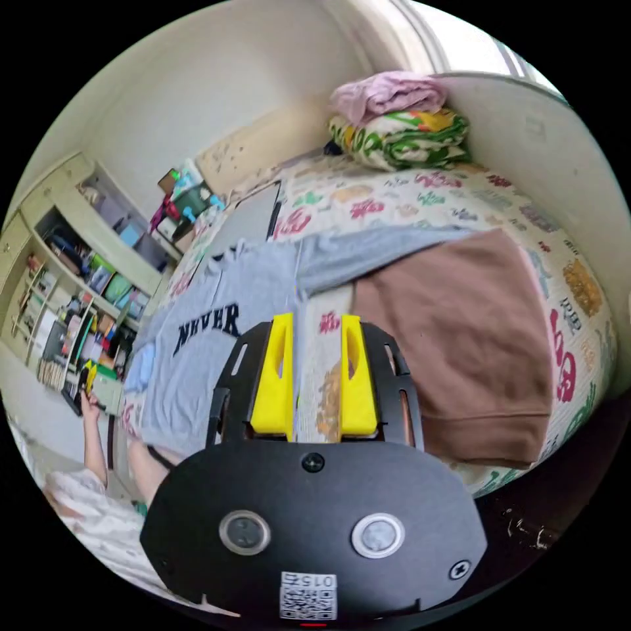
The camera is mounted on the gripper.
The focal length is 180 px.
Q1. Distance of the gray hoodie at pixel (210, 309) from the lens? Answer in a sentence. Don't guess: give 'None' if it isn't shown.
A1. The gray hoodie at pixel (210, 309) sits about 592 millimetres away.

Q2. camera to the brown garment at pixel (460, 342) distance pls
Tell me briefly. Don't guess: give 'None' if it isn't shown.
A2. 228 millimetres, roughly.

